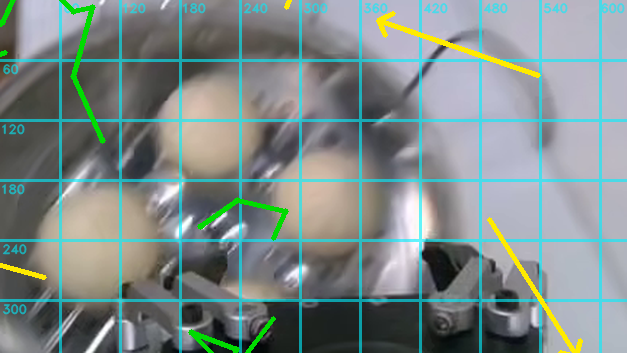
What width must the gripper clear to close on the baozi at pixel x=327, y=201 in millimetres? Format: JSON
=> {"value_mm": 70}
